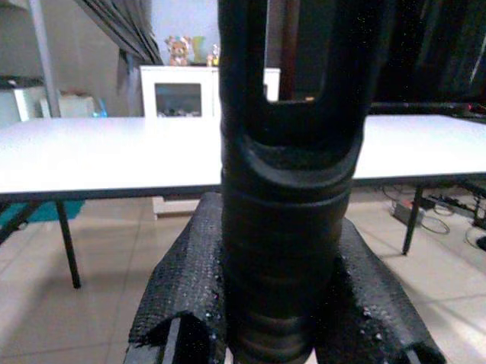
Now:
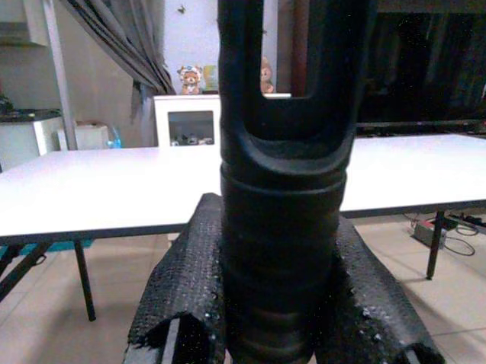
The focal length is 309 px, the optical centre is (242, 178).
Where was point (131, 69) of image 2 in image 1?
[117, 37]
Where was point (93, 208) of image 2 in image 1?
[76, 173]
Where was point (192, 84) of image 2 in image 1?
[180, 56]
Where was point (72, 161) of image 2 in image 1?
[57, 130]
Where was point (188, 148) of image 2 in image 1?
[175, 120]
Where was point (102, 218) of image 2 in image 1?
[86, 183]
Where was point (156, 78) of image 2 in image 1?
[143, 47]
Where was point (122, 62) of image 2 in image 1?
[108, 28]
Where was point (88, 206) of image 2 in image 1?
[71, 172]
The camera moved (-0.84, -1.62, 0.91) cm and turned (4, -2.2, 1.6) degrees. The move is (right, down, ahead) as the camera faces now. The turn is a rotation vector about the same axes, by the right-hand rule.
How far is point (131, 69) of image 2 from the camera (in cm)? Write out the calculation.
In image 1: (117, 37)
Lens distortion: small
Corrected for the turn = (117, 37) rotated by (-4, 2.2, -1.6) degrees = (130, 67)
Disparity in y = 67 - 69 = -2 px, too small to triangulate
Depth ≈ 168.8 cm
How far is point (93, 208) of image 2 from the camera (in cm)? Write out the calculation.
In image 1: (76, 173)
Lens distortion: small
Corrected for the turn = (76, 173) rotated by (-4, 2.2, -1.6) degrees = (91, 199)
Disparity in y = 199 - 208 = -9 px, too small to triangulate
Depth ≈ 57.9 cm
